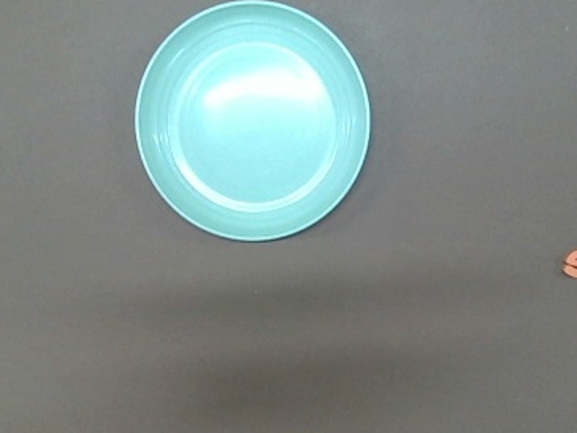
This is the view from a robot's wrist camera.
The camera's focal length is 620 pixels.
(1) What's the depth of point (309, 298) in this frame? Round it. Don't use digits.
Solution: Fifty-six centimetres.
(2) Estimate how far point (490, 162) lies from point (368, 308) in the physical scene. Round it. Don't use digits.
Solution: Seventeen centimetres.
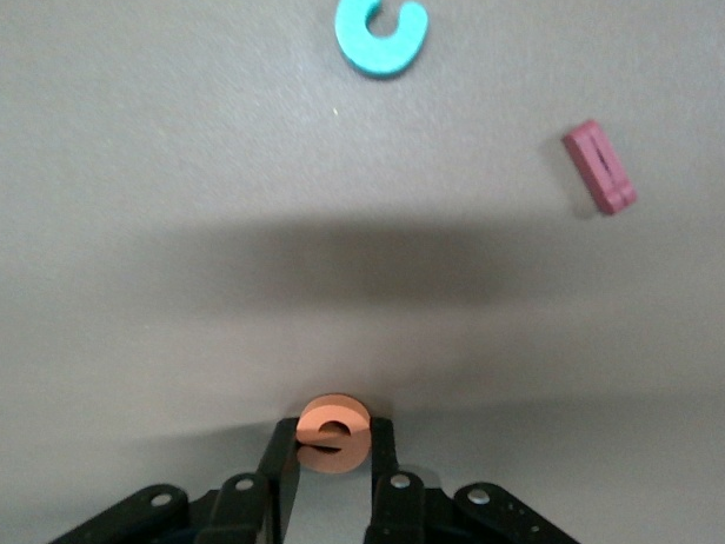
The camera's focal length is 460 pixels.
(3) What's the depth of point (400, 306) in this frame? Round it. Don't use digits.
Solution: Fifteen centimetres.
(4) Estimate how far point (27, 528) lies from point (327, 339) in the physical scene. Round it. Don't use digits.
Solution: Thirteen centimetres.
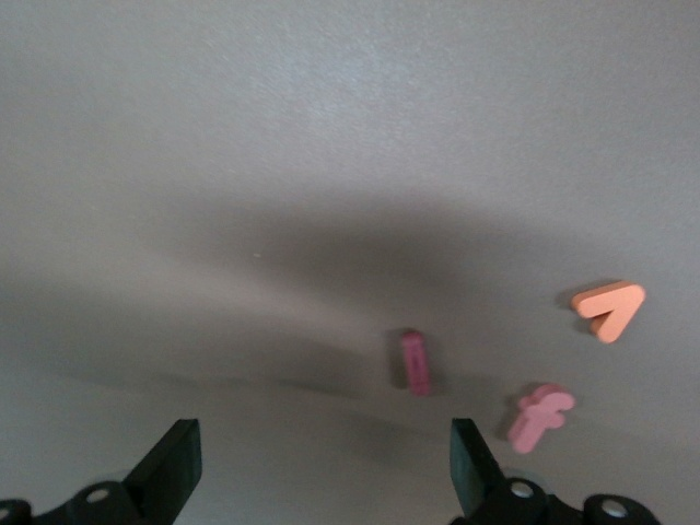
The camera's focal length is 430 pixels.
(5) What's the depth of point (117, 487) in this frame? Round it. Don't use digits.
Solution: Eleven centimetres.
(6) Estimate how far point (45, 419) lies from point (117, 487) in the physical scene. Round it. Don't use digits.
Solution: Thirteen centimetres.
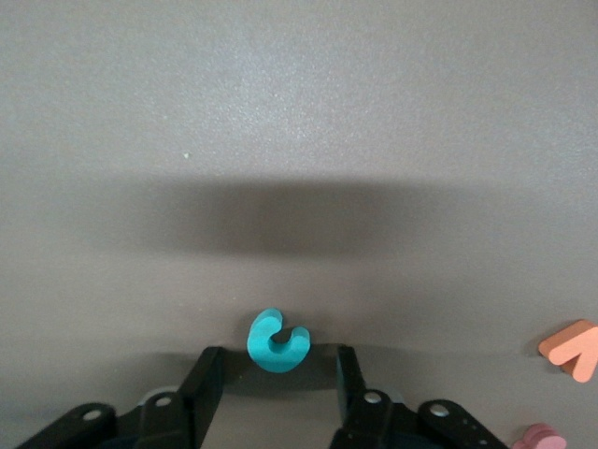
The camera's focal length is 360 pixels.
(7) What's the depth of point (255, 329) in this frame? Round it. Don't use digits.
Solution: Fifteen centimetres.
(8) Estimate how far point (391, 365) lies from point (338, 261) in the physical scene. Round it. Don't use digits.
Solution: Five centimetres.
